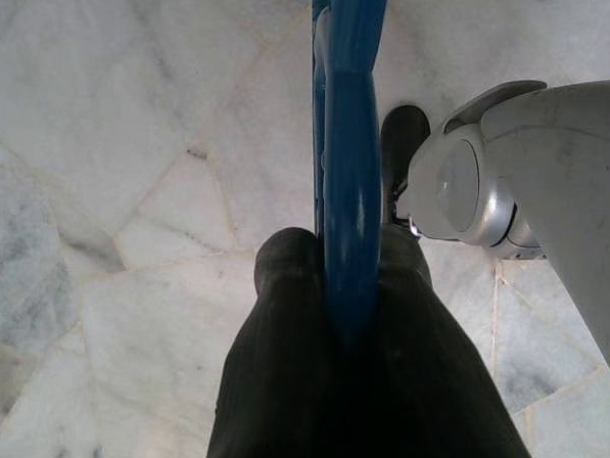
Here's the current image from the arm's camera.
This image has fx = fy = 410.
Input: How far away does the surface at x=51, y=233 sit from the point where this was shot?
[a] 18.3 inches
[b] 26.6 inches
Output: [b] 26.6 inches
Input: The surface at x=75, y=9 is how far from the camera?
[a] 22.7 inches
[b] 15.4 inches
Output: [a] 22.7 inches
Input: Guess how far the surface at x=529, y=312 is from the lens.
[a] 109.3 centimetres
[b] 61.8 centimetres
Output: [b] 61.8 centimetres
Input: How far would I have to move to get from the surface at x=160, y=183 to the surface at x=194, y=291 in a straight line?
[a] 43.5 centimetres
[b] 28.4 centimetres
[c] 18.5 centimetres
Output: [c] 18.5 centimetres
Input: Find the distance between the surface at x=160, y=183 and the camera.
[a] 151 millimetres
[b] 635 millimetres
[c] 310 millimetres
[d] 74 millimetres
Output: [b] 635 millimetres
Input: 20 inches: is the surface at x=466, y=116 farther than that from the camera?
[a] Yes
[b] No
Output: [b] No
